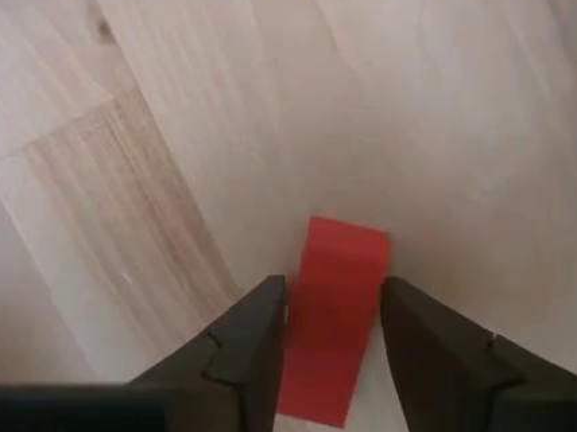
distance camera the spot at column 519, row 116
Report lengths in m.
Estimated at 0.086 m.

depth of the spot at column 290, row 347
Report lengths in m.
Maybe 0.092 m.

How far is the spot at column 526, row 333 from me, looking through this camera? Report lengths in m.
0.092 m, roughly.

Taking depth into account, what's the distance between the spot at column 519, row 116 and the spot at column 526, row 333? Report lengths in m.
~0.046 m

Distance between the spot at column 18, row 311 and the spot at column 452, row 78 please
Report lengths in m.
roughly 0.108 m

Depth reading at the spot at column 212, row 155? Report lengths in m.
0.092 m, roughly.

